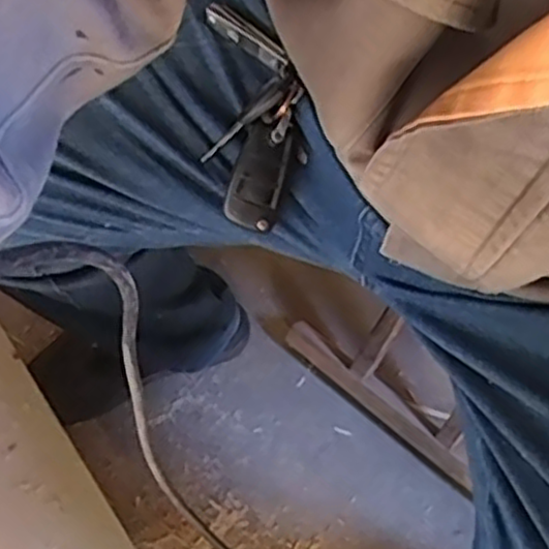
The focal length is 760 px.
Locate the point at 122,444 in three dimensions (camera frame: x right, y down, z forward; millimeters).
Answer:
(-167, 186, 831)

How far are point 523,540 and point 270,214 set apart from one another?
229 mm

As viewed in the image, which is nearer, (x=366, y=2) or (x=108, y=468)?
(x=366, y=2)

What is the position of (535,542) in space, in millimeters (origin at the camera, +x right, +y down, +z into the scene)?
(117, 120, 346)

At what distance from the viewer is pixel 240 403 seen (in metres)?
0.850

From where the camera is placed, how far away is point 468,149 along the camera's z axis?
0.247m

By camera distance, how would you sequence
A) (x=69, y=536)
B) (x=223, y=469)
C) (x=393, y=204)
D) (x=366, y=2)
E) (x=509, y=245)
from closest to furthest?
(x=366, y=2), (x=509, y=245), (x=393, y=204), (x=69, y=536), (x=223, y=469)

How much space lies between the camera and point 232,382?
869 millimetres

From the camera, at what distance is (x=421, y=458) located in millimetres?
797

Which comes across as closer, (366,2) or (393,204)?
(366,2)

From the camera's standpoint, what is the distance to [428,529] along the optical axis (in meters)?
0.762

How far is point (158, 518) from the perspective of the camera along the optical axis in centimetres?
78.2

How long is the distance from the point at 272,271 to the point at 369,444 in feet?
0.809

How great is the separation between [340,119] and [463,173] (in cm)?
5.6

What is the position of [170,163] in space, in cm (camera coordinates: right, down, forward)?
(-6.6, -7.0, 48.1)

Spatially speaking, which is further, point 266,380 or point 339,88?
point 266,380

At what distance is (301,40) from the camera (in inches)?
11.18

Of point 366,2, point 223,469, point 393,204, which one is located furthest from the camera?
point 223,469

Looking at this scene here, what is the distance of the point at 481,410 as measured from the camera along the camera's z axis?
16.13 inches

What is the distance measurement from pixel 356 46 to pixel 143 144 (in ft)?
0.806

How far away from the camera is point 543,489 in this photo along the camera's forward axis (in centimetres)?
35.6

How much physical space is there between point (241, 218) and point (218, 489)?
417mm

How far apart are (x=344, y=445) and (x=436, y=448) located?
94mm
